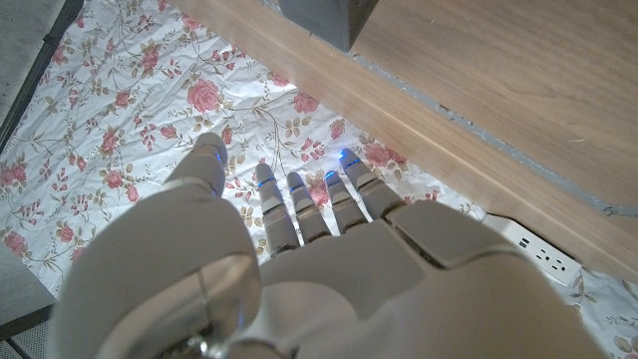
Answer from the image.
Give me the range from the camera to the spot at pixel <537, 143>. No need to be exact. 20 cm
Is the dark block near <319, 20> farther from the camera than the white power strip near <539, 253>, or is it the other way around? The white power strip
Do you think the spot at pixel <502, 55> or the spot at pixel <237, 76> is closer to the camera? The spot at pixel <502, 55>
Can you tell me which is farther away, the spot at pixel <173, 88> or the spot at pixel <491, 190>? The spot at pixel <173, 88>
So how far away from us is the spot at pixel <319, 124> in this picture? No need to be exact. 52 cm
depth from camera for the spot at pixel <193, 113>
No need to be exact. 58 cm
